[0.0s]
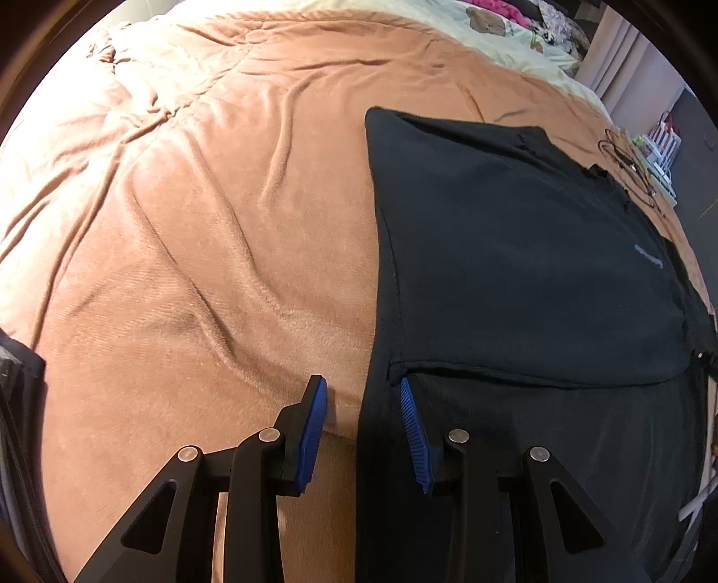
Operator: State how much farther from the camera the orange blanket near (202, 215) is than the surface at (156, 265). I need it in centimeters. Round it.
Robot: 2 centimeters
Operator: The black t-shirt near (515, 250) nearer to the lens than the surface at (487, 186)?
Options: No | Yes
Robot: Yes
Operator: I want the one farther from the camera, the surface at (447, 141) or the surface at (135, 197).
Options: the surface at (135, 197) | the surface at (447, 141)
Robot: the surface at (447, 141)
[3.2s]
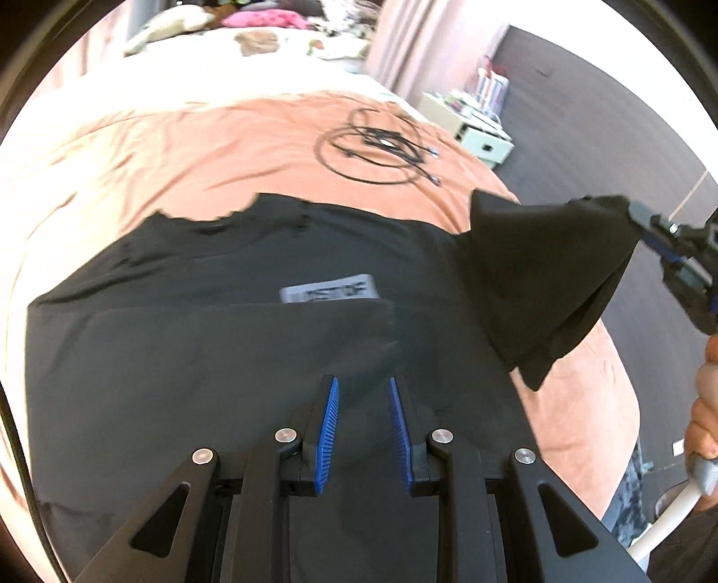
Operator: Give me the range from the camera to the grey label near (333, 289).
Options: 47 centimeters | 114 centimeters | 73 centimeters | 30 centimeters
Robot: 30 centimeters
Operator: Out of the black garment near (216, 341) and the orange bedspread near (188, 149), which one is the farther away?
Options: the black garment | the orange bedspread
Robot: the orange bedspread
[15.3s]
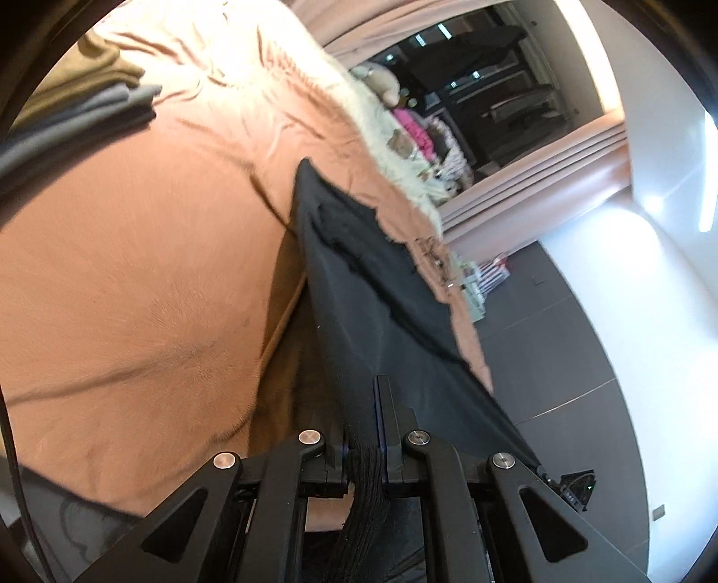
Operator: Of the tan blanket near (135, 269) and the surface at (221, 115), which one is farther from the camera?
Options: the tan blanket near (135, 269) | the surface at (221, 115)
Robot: the surface at (221, 115)
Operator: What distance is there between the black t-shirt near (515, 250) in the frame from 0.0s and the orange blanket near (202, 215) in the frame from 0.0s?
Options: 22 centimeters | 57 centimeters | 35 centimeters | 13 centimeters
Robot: 22 centimeters
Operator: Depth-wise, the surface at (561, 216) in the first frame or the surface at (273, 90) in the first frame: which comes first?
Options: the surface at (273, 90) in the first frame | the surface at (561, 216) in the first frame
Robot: the surface at (561, 216) in the first frame
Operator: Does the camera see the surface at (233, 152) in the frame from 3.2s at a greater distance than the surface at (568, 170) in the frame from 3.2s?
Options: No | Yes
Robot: No
